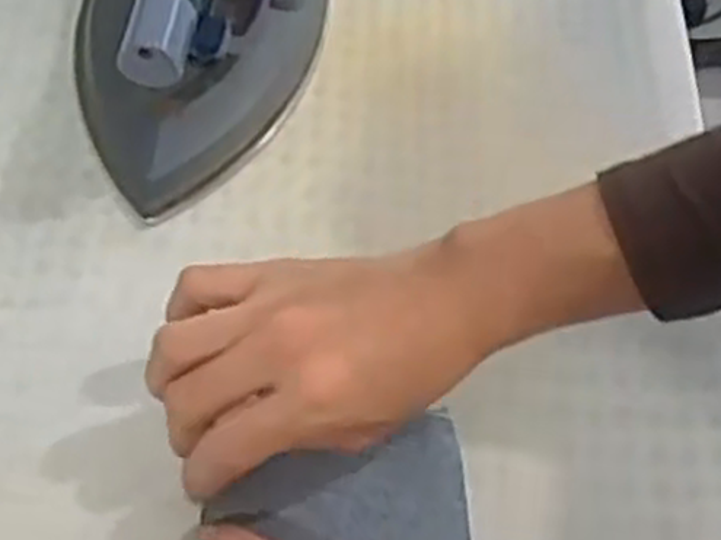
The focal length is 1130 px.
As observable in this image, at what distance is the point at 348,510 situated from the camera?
0.53 metres

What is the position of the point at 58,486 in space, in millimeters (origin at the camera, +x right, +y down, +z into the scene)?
(-139, 100, 520)

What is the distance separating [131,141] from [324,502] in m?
0.22

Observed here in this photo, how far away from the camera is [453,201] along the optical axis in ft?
2.05

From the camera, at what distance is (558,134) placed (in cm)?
65.2

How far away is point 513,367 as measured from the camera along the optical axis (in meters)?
0.56

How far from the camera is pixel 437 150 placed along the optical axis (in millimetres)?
638

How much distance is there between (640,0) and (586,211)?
0.867ft

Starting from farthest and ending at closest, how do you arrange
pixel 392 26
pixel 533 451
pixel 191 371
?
pixel 392 26
pixel 533 451
pixel 191 371

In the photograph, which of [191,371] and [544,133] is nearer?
[191,371]

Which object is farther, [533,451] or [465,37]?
[465,37]

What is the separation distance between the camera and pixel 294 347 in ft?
1.53

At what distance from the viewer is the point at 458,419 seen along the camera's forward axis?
0.55 metres

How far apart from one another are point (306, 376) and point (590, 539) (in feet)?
0.55

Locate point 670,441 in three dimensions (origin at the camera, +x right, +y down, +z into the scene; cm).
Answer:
(14.8, 8.2, 54.7)

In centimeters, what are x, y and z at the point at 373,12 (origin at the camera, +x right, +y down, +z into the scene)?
(0.8, -15.5, 67.8)

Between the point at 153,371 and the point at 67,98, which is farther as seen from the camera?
the point at 67,98

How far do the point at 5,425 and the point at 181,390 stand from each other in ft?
0.35

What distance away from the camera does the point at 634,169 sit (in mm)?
499

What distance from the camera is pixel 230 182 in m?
0.61

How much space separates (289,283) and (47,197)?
174 millimetres

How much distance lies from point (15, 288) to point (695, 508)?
1.140ft

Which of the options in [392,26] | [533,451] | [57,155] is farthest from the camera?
[392,26]
